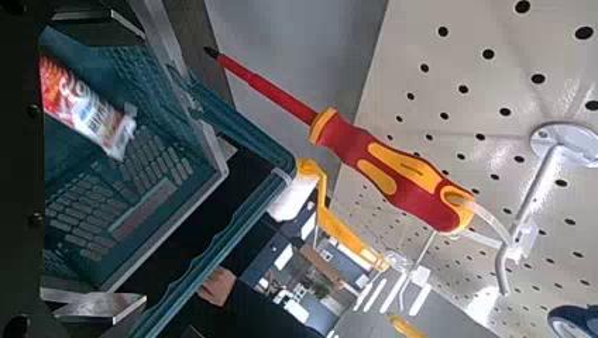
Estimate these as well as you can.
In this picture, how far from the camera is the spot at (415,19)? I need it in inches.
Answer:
Around 7.4 in.
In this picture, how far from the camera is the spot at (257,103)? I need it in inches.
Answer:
Around 20.1 in.
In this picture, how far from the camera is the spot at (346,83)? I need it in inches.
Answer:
Around 12.8 in.
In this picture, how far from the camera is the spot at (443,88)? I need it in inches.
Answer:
Around 8.2 in.
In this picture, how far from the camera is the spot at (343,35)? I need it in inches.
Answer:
Around 11.0 in.
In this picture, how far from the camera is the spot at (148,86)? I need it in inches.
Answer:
Around 11.8 in.
